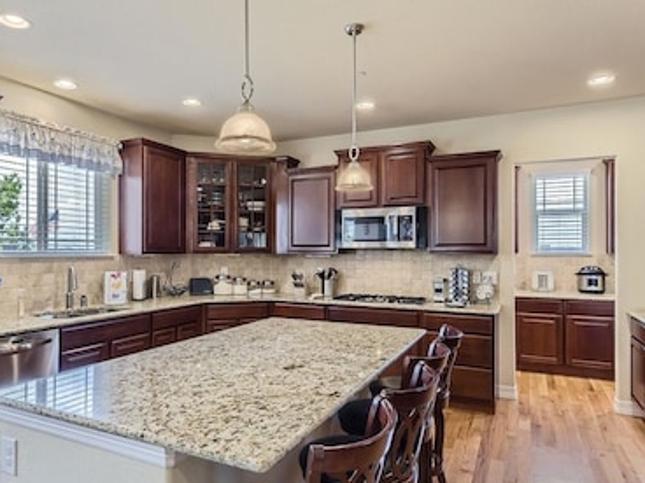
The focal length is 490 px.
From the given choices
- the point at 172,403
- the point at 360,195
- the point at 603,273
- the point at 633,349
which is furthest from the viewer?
the point at 603,273

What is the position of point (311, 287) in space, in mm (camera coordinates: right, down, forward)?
(-155, 540, 5661)

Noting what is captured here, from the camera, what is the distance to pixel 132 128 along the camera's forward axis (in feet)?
16.0

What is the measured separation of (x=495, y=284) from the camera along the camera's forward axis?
4928mm

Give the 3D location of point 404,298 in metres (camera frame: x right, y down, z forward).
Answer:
(0.81, 0.59, 5.15)

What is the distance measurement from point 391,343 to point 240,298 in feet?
8.97

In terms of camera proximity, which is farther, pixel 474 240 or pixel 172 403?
pixel 474 240

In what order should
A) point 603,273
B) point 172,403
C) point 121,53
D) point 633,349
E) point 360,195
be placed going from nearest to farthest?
1. point 172,403
2. point 121,53
3. point 633,349
4. point 360,195
5. point 603,273

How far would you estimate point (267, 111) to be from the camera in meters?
4.62

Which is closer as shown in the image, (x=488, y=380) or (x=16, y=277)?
(x=16, y=277)

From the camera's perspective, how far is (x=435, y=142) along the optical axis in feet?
17.1

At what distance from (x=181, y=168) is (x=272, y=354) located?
3260 mm

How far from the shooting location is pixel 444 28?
3008mm

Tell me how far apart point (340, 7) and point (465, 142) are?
2742 mm

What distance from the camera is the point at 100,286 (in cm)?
443

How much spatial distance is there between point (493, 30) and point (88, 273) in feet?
12.3

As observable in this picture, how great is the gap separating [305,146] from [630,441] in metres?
4.07

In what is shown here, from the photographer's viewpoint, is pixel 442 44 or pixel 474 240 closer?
pixel 442 44

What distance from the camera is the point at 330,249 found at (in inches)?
207

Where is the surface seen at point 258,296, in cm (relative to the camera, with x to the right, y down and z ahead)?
(-72, 61, 531)

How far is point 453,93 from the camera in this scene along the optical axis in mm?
4243

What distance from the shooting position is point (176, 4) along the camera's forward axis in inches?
101

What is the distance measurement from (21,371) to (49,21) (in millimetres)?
2151
